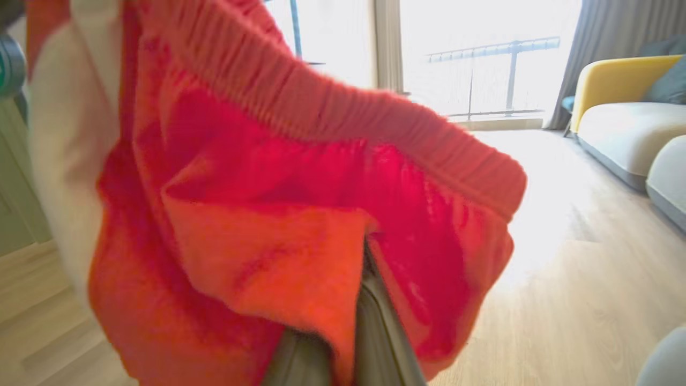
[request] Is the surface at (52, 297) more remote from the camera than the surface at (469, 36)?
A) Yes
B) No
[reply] B) No
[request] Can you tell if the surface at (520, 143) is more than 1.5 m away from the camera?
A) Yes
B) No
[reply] A) Yes
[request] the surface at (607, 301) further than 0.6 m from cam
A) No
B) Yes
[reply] B) Yes
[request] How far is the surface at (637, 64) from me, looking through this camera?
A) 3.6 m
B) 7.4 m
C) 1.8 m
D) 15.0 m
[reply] C) 1.8 m
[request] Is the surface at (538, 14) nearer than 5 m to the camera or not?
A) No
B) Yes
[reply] B) Yes
